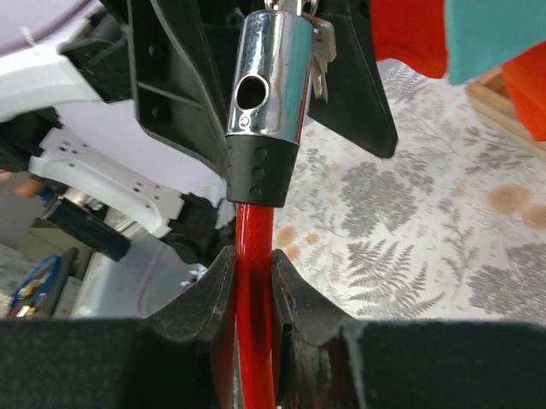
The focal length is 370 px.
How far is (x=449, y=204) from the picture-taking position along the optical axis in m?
0.448

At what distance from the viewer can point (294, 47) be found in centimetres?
11.4

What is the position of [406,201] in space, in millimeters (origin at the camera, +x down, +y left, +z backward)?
(-4, -174, -490)

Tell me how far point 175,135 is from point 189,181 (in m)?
0.734

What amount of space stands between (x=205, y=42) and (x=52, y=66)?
0.225 meters

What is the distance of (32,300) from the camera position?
1216 mm

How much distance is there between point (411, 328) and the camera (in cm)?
3.4

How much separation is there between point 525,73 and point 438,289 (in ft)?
0.713

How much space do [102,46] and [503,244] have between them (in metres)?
0.410

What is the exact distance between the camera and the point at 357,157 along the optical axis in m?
0.603

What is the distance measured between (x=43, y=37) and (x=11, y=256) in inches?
90.56

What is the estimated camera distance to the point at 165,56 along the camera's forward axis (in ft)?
0.583

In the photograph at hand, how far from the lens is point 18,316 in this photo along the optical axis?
1.203m

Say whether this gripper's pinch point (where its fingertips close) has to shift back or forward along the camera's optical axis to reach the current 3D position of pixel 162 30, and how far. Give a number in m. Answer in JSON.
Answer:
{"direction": "forward", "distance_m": 0.023}

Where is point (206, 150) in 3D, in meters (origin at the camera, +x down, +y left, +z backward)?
(-0.024, 0.030, -0.164)

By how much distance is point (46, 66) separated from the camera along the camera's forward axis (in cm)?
30.7

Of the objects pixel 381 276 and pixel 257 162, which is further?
pixel 381 276

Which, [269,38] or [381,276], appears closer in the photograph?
[269,38]

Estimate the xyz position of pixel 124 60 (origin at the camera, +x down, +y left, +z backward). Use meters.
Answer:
(-0.109, 0.112, -0.272)

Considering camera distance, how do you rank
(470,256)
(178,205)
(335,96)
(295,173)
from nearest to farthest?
1. (335,96)
2. (470,256)
3. (178,205)
4. (295,173)

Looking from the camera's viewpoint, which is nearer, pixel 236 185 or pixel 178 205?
pixel 236 185

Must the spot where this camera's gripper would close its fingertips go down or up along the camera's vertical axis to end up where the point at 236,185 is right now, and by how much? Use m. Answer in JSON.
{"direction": "up", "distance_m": 0.026}

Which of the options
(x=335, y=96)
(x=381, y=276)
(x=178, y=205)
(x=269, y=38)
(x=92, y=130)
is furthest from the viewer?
(x=92, y=130)

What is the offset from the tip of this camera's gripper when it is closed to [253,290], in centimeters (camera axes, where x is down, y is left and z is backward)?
(0.9, -0.1, 2.6)

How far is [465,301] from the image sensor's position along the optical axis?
37.2cm

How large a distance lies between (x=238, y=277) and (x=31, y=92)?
33.7 centimetres

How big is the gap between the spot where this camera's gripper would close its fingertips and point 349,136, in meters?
0.090
